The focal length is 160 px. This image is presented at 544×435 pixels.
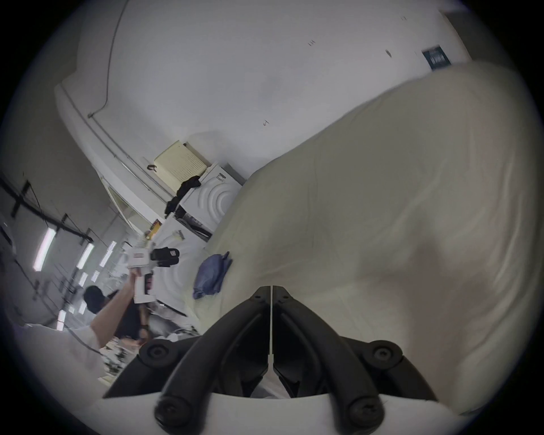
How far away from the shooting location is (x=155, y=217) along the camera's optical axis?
1.751 metres

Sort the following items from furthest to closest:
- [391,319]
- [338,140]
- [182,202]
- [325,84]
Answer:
[182,202] → [325,84] → [338,140] → [391,319]

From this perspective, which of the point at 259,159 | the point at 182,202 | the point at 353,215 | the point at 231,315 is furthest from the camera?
the point at 259,159

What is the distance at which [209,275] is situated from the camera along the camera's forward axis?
1.801ft

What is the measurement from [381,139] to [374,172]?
154 mm

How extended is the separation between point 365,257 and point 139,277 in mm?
566

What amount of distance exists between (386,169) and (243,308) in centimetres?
39.0

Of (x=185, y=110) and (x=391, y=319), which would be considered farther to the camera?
(x=185, y=110)

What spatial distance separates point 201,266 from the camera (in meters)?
0.640

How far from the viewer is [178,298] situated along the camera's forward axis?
2.933 ft

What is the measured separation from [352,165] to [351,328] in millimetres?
402

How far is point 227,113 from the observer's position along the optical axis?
1083mm

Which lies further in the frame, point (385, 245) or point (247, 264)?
point (247, 264)

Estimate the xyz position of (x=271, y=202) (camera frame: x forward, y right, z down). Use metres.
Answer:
(0.668, -0.002, -0.063)

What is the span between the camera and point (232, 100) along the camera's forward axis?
3.233ft

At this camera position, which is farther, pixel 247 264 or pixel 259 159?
pixel 259 159

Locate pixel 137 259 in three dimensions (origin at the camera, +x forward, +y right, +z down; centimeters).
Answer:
(35.5, -39.4, 12.3)

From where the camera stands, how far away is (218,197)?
4.343 feet

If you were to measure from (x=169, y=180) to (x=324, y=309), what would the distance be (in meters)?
1.616

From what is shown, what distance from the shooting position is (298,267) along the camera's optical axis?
0.328 m

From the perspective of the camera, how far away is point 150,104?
1.129 m

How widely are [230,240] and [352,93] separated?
108.1cm

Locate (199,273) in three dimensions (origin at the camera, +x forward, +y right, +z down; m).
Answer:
(0.619, -0.309, 0.238)
